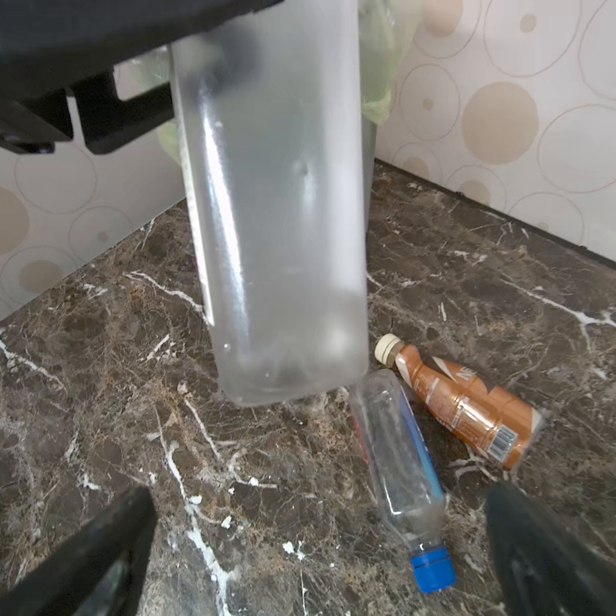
1. For the longest reach from an image edge to the brown bottle near <462, 411>, should the arm enter from the left or right edge?
Left.
2. Suppose the blue-capped bottle near <398, 459> was the goal and the gripper had been traveling to the left as the camera sees it. Has it overshot or stopped short?
Overshot.
